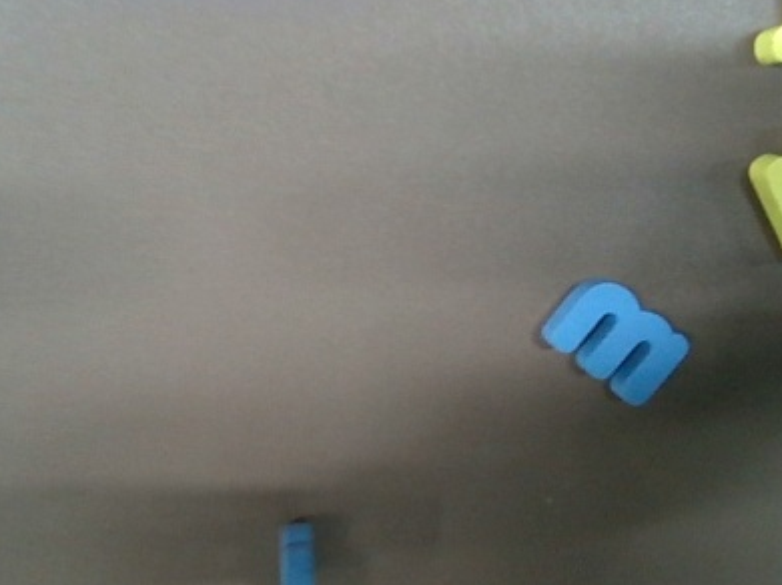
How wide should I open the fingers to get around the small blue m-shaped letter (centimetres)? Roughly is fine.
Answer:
2 centimeters.
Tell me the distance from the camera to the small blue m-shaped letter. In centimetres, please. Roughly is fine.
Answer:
21 centimeters.
